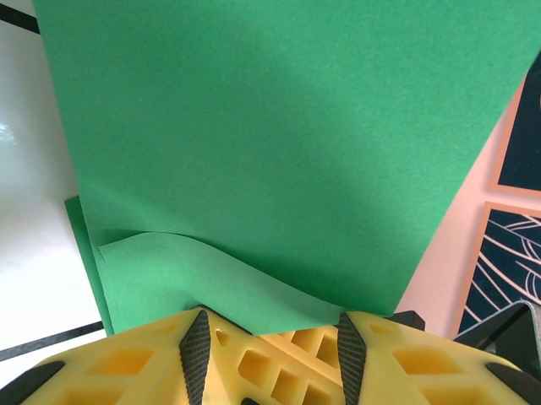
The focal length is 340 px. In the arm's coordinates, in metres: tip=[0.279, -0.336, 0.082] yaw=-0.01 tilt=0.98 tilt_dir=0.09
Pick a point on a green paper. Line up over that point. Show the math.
Green paper: pixel (303, 137)
Spot straight below the gripper: (183, 282)
Offset right in the picture ~ 0.007 m
Offset up in the picture ~ 0.052 m
Picture right, in the arm's axes = (cos(yaw), sin(yaw)) = (cos(-0.01), sin(-0.01)) = (1.000, -0.010)
Picture up, in the arm's axes = (-sin(yaw), cos(yaw)) = (0.010, 1.000)
Move = offset right * picture right + offset up * picture up = 0.007 * (1.000, -0.010) + 0.052 * (0.010, 1.000) = (0.008, 0.052) m
Target = tip + move = (0.279, -0.336) + (0.008, 0.052) = (0.287, -0.284) m
Distance to move = sqrt(0.008**2 + 0.052**2) = 0.053 m
Lined up to begin with (within 0.02 m)? 0.053 >= 0.02, so no
